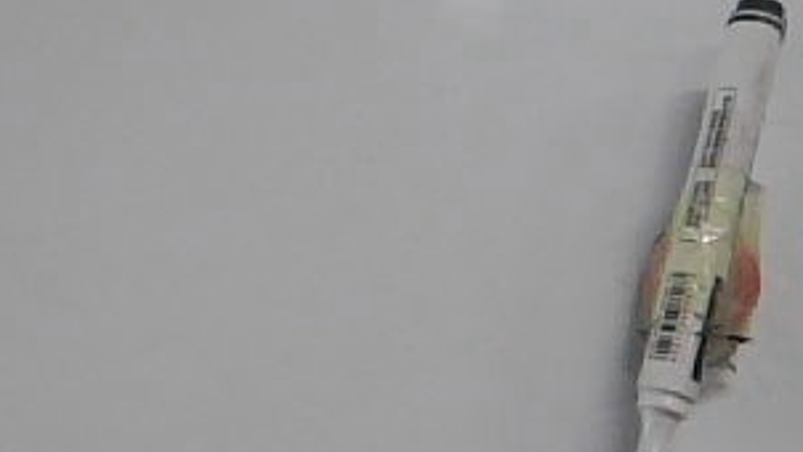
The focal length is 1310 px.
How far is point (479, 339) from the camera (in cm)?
35.3
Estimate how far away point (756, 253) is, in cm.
35.0
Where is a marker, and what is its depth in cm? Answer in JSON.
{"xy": [703, 232], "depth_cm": 33.6}
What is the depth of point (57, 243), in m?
0.364
